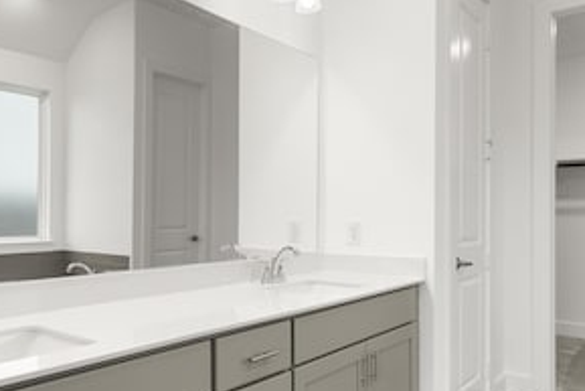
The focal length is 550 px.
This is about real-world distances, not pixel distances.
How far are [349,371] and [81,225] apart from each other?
110 centimetres

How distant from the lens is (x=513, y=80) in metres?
3.66

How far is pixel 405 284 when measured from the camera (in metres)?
2.50

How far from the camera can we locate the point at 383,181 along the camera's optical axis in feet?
9.05

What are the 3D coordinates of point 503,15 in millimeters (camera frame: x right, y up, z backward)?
(1258, 1103, -3689)

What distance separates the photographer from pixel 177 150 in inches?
85.0

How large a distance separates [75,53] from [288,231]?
4.45 ft

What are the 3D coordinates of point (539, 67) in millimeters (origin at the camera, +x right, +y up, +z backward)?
(1436, 753, -3590)

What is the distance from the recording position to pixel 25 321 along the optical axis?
1.47 meters

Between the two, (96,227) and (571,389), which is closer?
(96,227)

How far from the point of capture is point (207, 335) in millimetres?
1403

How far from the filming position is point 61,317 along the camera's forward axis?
1569 millimetres

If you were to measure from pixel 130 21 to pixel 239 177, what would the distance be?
84cm

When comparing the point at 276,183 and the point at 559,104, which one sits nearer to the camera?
the point at 276,183

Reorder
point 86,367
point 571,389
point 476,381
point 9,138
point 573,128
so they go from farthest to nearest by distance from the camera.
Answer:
point 573,128, point 571,389, point 476,381, point 9,138, point 86,367

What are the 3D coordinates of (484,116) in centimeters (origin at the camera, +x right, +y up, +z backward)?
(105, 44, -334)

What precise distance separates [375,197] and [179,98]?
1.11m

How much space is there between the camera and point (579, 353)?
4.63 meters

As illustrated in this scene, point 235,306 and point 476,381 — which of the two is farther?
point 476,381

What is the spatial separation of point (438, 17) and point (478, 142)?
0.85m

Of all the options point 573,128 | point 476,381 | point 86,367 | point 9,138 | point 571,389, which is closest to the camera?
point 86,367

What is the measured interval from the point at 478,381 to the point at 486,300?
18.0 inches

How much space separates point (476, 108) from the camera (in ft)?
10.5
